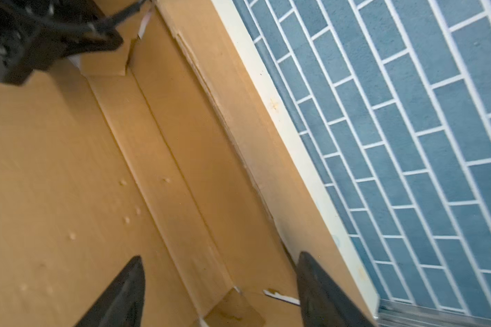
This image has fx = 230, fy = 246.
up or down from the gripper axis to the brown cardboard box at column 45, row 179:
down
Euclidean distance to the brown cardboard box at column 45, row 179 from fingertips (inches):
7.3
